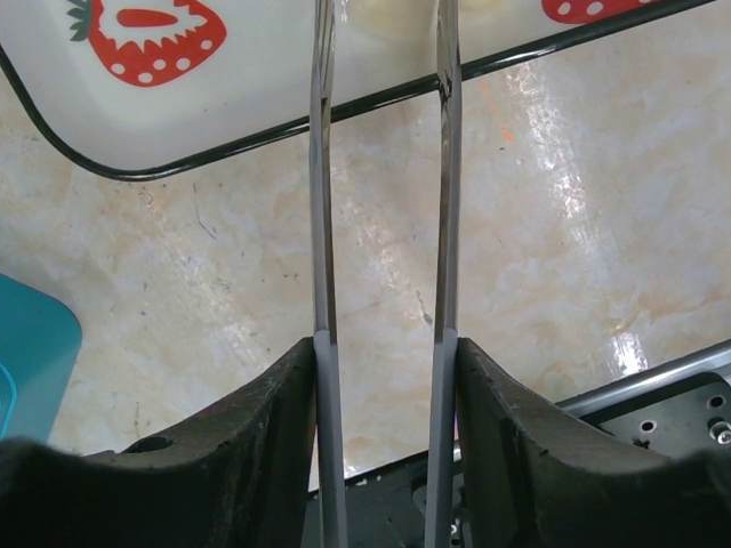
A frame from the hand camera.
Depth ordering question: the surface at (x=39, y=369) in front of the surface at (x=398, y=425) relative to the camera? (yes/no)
yes

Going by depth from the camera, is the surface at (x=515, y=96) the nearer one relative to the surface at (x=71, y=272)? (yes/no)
yes

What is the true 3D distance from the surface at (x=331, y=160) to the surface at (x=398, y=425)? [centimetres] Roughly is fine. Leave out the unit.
16

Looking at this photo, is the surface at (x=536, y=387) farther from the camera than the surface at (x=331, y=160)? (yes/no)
yes

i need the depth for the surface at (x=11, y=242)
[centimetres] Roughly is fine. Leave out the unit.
27

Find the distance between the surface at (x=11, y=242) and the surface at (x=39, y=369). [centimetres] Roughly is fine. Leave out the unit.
7

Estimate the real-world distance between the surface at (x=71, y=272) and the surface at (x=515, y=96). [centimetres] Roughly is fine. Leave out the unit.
25

